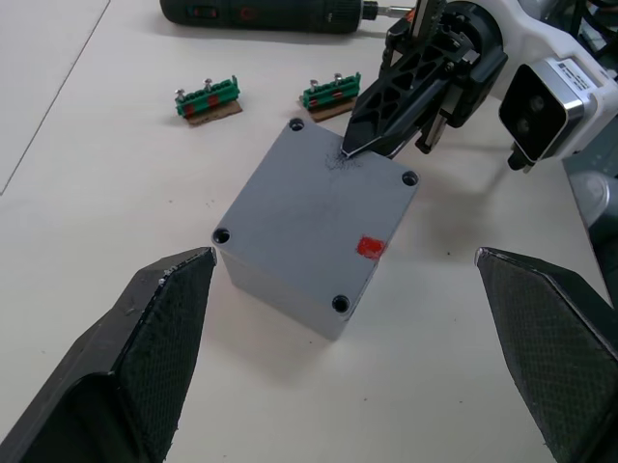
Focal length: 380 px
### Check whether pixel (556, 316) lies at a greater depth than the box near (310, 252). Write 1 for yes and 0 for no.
0

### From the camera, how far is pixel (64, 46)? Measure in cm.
approx. 30.4 cm

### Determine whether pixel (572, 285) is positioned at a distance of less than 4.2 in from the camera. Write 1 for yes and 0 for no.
1

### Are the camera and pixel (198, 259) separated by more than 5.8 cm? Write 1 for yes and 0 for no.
1

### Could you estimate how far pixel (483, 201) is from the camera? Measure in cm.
approx. 25.7 cm

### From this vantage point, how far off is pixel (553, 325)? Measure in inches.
approx. 2.7 in

